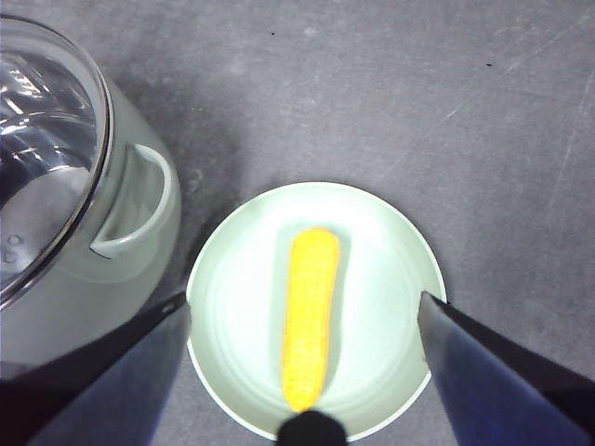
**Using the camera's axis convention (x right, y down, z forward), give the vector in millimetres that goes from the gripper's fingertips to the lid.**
(-200, -128, 200)

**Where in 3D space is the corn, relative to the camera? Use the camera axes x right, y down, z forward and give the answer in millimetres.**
(7, 22, 320)

